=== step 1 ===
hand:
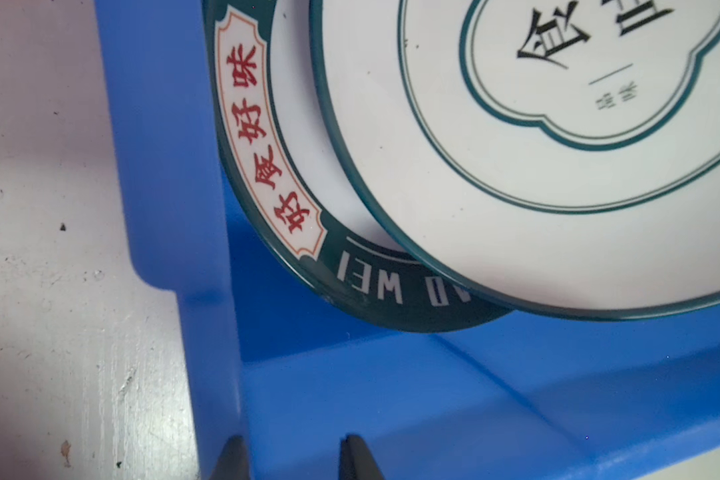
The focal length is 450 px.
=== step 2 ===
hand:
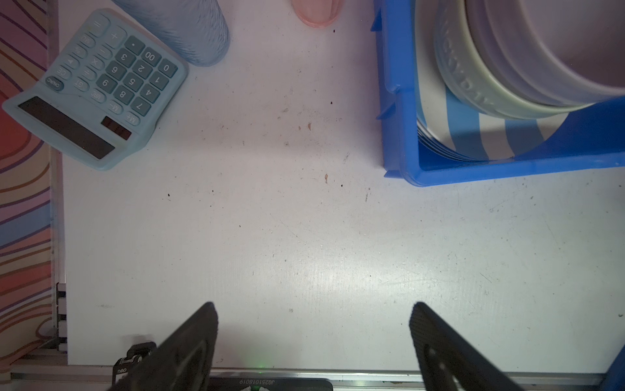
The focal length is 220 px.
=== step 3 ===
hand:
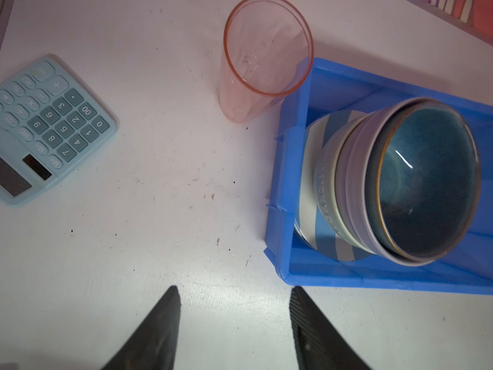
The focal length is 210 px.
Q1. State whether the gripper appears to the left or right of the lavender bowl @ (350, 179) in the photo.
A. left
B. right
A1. A. left

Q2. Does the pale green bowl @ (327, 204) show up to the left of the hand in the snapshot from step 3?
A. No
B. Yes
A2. A. No

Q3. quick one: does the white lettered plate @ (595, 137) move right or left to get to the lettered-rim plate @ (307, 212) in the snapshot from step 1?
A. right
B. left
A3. B. left

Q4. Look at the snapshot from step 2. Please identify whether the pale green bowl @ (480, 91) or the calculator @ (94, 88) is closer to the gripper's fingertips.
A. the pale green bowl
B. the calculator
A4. A. the pale green bowl

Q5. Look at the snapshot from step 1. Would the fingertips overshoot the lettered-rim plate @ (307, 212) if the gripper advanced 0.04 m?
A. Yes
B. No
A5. B. No

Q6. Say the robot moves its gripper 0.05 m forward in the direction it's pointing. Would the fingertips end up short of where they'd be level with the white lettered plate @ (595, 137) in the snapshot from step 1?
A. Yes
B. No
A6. A. Yes

